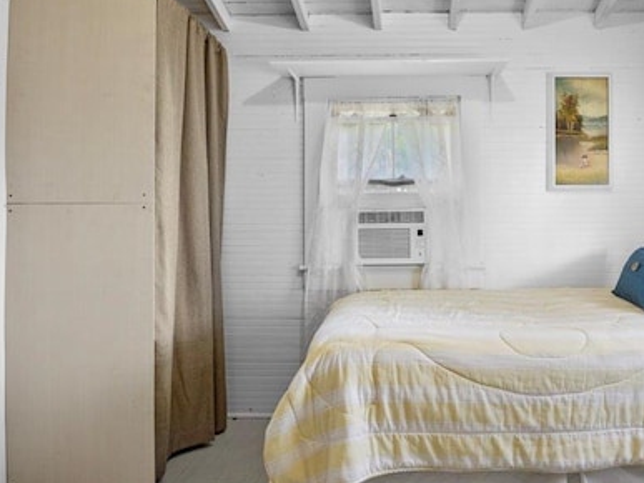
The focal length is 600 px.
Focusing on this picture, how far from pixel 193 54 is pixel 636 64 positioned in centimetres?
264

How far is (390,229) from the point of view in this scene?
144 inches

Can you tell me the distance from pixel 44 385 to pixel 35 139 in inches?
40.9

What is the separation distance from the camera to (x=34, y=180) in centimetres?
270

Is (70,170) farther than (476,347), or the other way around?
(70,170)

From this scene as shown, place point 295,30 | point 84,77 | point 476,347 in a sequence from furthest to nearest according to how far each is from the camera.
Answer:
point 295,30, point 84,77, point 476,347

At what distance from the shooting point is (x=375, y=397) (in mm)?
2169

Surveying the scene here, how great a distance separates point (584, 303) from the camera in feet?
9.27

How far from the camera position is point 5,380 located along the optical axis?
274 centimetres

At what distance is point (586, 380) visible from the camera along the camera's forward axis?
2.07m

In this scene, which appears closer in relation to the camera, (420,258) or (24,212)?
(24,212)

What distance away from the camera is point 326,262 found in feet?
12.2

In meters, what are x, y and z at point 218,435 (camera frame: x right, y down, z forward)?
(-0.57, 1.11, 3.55)

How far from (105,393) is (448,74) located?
8.37 feet

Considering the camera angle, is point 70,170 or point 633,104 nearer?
point 70,170

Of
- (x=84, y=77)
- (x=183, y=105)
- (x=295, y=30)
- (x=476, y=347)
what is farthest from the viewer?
(x=295, y=30)

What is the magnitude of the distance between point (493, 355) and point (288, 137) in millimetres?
2148

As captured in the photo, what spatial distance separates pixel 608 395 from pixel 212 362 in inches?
84.7

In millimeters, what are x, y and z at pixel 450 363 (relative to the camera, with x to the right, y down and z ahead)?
(473, 449, 2149)

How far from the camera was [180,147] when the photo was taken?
315 centimetres

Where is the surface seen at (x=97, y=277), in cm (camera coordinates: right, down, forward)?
(-93, 15, 268)

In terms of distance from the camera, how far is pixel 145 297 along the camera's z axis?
2.65 metres

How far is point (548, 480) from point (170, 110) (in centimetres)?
230
